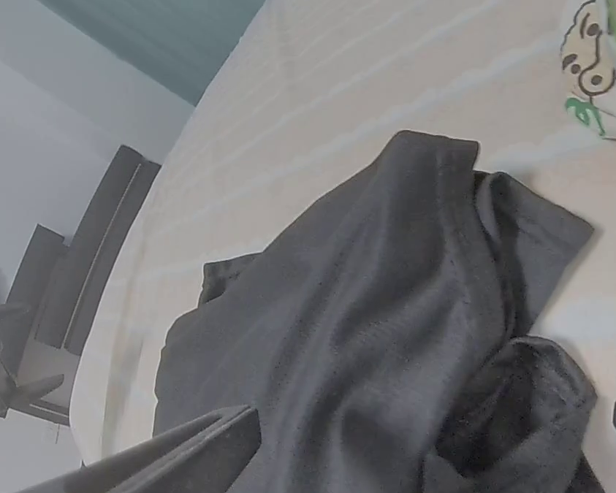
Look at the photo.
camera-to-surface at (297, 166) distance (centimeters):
33
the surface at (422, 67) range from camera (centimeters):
24
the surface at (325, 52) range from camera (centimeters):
42
